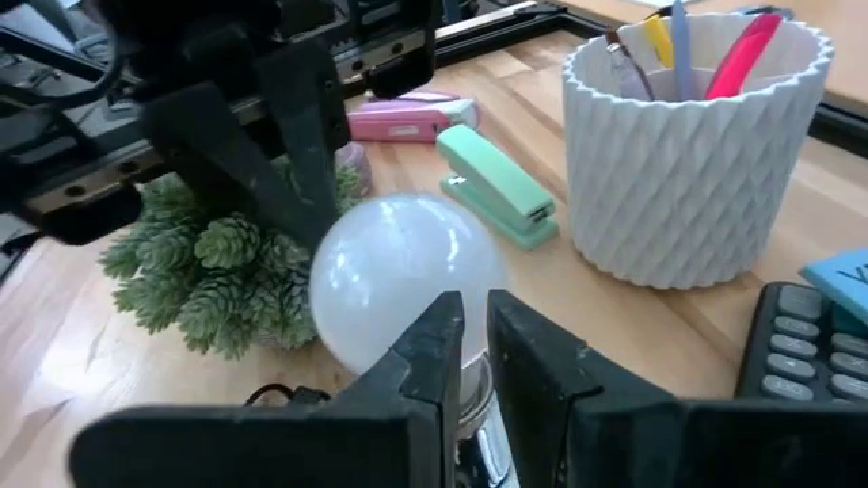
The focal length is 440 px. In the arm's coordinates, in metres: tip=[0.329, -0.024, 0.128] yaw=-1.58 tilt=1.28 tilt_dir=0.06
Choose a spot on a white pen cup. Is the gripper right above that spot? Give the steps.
White pen cup: at (685, 149)
Spot straight below the gripper: below the picture
Offset right in the picture: about 0.096 m
Offset up in the picture: about 0.104 m
Picture right, in the arm's axes = (cos(yaw), sin(yaw)) = (cos(-1.58), sin(-1.58)) = (-0.009, -1.000)
Picture up, in the arm's axes = (-sin(yaw), cos(yaw)) = (1.000, -0.009)
Move = offset right * picture right + offset up * picture up = 0.096 * (-0.009, -1.000) + 0.104 * (1.000, -0.009) = (0.103, -0.097) m
New position = tip + move = (0.329, -0.024) + (0.103, -0.097) = (0.432, -0.121) m
Distance to move = sqrt(0.103^2 + (-0.097)^2) = 0.141 m
Lined up (within 0.02 m)? 0.141 >= 0.02, so no
